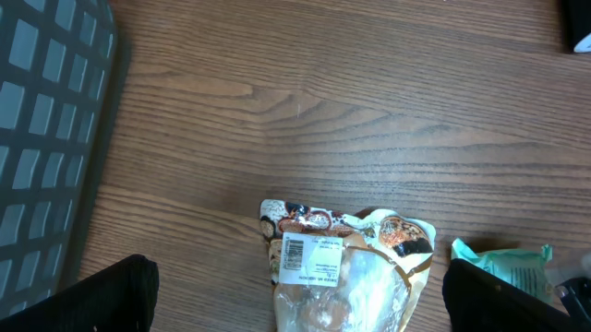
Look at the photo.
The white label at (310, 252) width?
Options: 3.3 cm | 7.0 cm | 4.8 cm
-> 4.8 cm
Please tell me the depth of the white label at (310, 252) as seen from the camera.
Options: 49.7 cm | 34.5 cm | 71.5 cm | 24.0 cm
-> 24.0 cm
